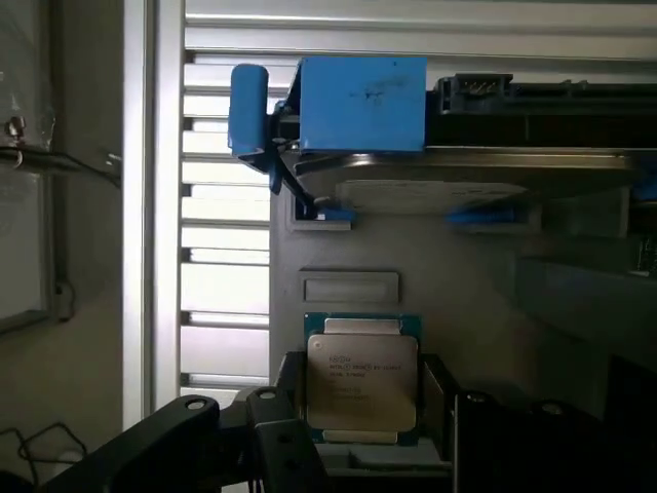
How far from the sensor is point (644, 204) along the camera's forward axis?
0.628ft

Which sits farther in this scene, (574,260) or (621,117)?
(574,260)

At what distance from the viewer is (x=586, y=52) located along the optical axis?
0.769ft

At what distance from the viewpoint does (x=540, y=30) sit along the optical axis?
0.770 ft

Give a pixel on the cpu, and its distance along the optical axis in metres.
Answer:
[362,382], 0.140 metres

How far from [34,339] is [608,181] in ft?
4.484

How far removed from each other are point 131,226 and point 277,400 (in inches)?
7.42

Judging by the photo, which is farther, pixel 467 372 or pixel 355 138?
pixel 467 372

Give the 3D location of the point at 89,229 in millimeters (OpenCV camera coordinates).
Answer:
(-638, -58, 1075)

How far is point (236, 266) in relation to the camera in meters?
0.250

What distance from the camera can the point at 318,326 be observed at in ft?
0.497

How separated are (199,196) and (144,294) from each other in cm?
7.0

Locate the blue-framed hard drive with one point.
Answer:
[462, 190]

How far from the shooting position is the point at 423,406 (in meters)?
0.137

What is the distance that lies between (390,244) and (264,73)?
0.555 ft

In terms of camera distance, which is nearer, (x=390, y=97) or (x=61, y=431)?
(x=390, y=97)

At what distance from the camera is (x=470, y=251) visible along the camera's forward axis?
0.773 ft

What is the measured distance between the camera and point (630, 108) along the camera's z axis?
0.282 feet

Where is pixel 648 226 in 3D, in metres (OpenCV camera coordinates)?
(0.155, -0.012, 0.193)
